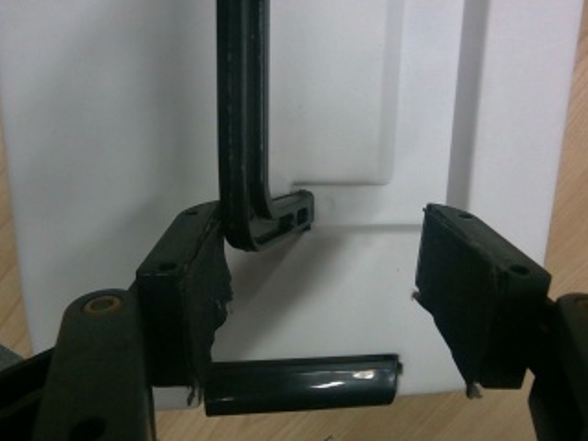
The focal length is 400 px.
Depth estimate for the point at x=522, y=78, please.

13.1 cm

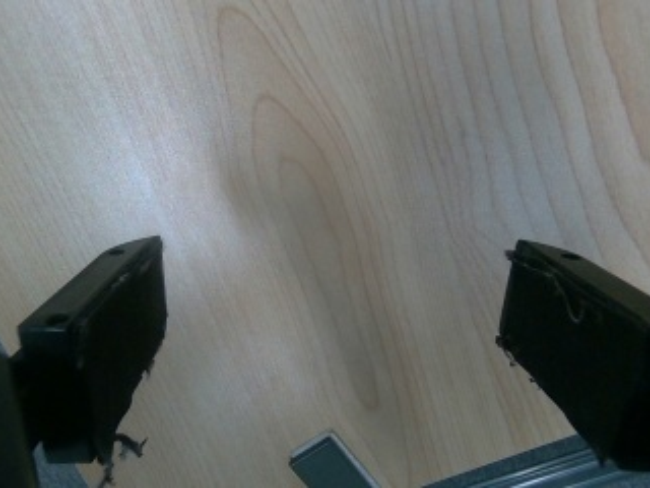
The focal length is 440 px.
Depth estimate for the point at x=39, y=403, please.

6.3 cm

